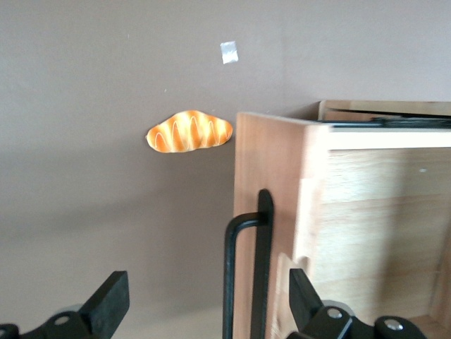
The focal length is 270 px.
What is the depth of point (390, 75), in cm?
52.5
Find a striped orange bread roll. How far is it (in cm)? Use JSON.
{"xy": [190, 130], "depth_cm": 41.6}
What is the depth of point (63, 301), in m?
0.470
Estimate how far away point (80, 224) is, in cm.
44.5
